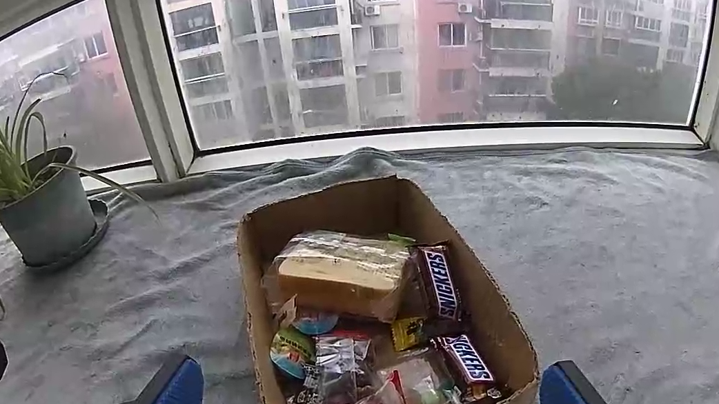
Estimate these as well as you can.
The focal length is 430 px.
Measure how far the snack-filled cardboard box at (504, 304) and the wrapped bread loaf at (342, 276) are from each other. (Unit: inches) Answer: 4.9 in
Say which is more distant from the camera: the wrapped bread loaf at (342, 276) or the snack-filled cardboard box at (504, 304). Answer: the wrapped bread loaf
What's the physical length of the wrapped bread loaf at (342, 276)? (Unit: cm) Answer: 11.4 cm
